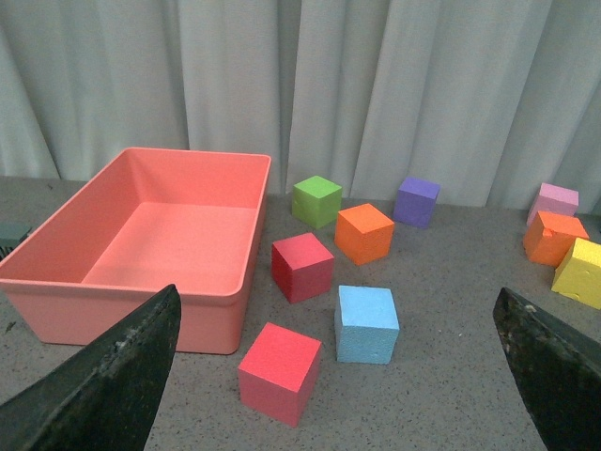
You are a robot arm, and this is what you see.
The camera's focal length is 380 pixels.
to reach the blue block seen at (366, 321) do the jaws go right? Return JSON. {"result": true}
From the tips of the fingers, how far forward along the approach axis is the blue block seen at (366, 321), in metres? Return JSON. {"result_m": 0.210}
